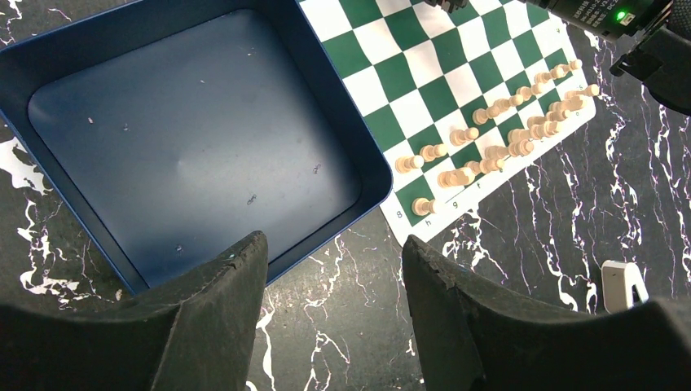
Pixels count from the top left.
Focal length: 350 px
**Question:** Give me the depth of point (409,350). Roughly is fine.
**Answer:** Approx. 0.32 m.

**Question:** Which sits further from the lens, point (332,358) or point (59,118)?
**Answer:** Point (332,358).

**Question:** Compute the depth of point (654,140) in camera coordinates. Roughly is fine.
**Answer:** Approx. 0.49 m.

**Question:** Estimate the true distance between point (466,242) and point (654,140). Roughly is fine.
**Answer:** Approx. 0.37 m.

**Question:** Tell me whether point (60,208) is closer to the camera than point (466,242).
**Answer:** Yes.

**Question:** Say how far point (660,55) is from point (59,118). Roughly is fine.
**Answer:** Approx. 0.37 m.

